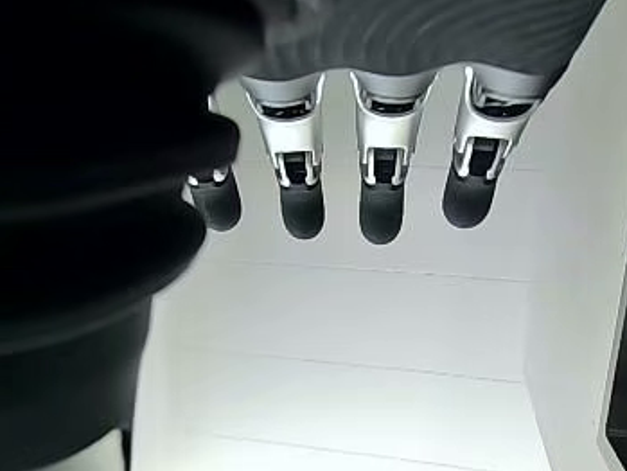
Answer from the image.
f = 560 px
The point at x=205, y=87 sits 66 millimeters from the camera.
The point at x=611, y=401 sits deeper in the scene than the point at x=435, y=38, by 441 millimeters.
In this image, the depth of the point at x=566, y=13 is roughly 86 millimeters.
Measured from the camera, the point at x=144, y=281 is 60 millimeters away.
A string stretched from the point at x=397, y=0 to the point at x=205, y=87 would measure 32 millimeters.
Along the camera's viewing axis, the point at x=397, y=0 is 81 millimeters out.
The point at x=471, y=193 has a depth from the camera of 171 millimeters.
